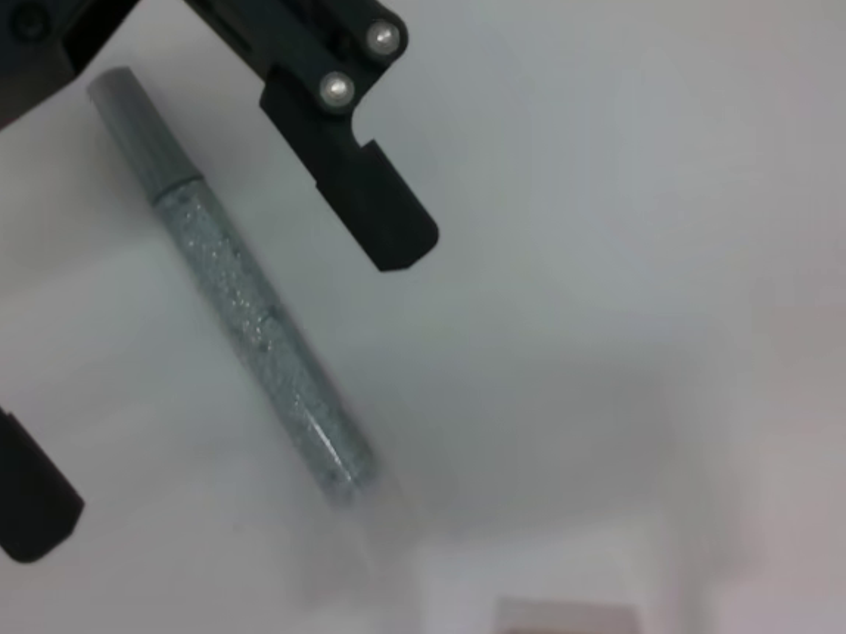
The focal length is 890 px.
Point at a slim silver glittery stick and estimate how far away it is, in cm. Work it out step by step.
Location: (251, 326)
Opposite edges: (104, 75), (358, 487)
Span in pixels = sqrt((358 - 104)^2 + (487 - 75)^2) = 484 px
Physical span: about 11.1 cm
Distance = focal length * physical span / span in pixels = 890 * 11.1 / 484 = 20.4 cm
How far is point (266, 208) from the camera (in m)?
0.217
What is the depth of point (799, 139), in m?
0.222
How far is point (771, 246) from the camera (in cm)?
21.8
